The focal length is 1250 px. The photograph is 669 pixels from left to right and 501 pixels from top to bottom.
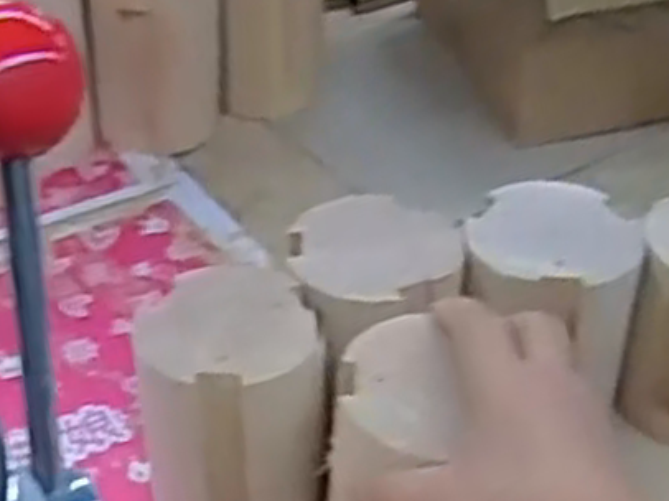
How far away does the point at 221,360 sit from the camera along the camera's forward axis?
49.6cm

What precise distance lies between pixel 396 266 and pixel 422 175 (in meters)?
0.226

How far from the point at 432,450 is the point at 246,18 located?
400 millimetres

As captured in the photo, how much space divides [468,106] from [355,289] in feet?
0.990

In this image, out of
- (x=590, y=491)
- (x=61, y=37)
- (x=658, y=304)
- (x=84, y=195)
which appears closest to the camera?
(x=61, y=37)

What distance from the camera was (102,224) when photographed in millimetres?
730

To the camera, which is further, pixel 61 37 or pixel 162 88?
pixel 162 88

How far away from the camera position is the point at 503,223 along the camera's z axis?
1.853 ft

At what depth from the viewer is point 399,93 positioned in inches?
32.73

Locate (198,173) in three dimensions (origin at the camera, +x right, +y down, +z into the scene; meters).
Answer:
(-0.084, -0.047, 0.776)

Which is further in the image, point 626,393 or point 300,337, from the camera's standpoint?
point 626,393

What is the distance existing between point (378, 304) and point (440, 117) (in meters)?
0.307

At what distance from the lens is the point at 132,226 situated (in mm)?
728

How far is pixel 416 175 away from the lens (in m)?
0.764

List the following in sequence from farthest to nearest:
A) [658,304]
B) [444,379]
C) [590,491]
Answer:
1. [658,304]
2. [444,379]
3. [590,491]

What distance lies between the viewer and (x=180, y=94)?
0.772 metres

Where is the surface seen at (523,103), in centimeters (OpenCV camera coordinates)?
(11.3, -8.8, 76.6)

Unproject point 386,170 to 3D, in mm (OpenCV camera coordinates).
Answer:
(31, -48, 770)

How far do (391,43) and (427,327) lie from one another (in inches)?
17.30

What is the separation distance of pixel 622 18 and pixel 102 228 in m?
0.326

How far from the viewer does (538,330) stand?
48.1 cm

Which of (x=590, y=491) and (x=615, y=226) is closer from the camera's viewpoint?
(x=590, y=491)

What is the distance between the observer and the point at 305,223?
0.568 metres
